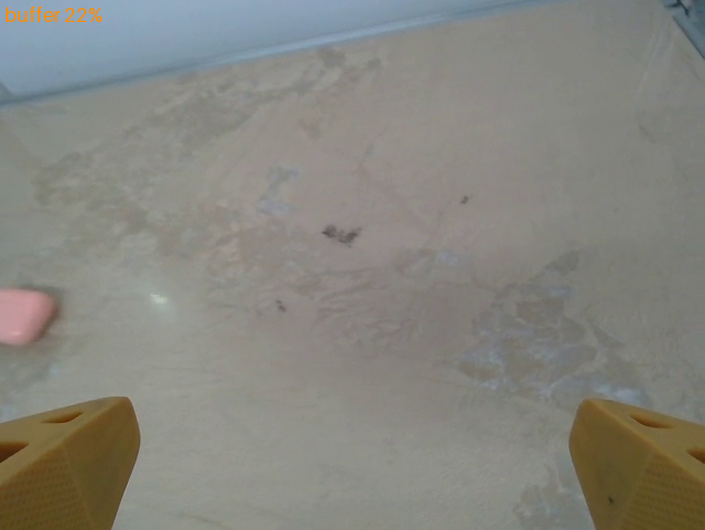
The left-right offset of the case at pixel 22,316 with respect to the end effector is 10.4 in left.
